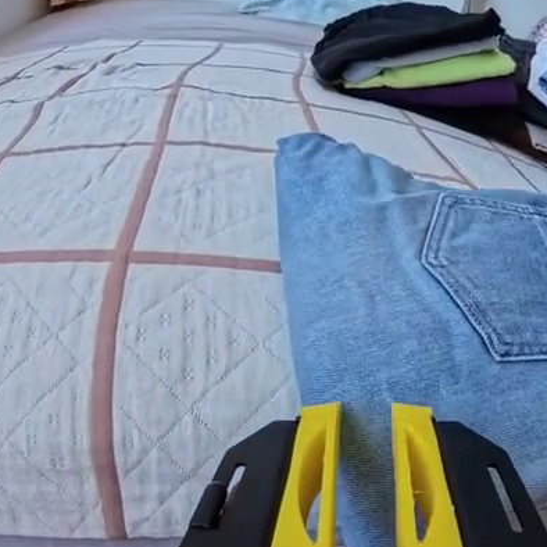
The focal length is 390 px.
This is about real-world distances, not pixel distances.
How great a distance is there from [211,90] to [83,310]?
1.708 feet

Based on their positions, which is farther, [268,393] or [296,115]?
[296,115]

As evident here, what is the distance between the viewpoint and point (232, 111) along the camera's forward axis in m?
0.593

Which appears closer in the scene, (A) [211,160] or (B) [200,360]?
(B) [200,360]

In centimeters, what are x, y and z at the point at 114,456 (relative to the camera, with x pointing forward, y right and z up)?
(21.5, -10.3, -10.3)

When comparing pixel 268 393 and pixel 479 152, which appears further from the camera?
pixel 479 152

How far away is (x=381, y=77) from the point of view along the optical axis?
0.770m

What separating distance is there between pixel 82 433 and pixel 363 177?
0.271 metres

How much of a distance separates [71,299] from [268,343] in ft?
0.484

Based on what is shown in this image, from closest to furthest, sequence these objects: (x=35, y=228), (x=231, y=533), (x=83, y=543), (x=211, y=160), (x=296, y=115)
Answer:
(x=231, y=533) → (x=83, y=543) → (x=35, y=228) → (x=211, y=160) → (x=296, y=115)

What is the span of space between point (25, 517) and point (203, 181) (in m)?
0.332

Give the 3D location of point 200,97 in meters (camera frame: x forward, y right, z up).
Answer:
(0.630, -0.123, 0.288)

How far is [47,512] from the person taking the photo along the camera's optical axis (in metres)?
0.203

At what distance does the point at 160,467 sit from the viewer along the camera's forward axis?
0.218 metres

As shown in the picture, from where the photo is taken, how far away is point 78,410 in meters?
0.223

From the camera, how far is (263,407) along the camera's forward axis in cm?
24.2

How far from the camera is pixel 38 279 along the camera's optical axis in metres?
0.282

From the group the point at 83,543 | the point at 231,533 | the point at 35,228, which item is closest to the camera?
the point at 231,533

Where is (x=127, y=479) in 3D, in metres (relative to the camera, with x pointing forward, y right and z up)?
(0.214, -0.097, -0.119)

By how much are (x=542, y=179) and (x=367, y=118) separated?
38.9 cm

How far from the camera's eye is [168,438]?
223 millimetres

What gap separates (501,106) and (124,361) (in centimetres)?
87.6

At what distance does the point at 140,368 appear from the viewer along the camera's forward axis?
0.244 meters
